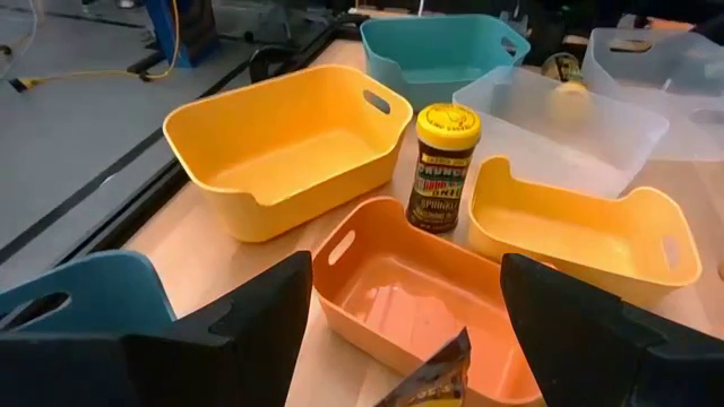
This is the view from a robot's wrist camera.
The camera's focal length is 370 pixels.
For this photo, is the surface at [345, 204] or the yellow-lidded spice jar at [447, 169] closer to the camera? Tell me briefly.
That would be the yellow-lidded spice jar at [447, 169].
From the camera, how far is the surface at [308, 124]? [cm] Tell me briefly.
43.4 centimeters or so.
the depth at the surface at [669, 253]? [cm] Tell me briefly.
Approximately 27.5 centimeters.
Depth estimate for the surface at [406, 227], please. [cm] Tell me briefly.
I'd estimate 29.7 centimeters.
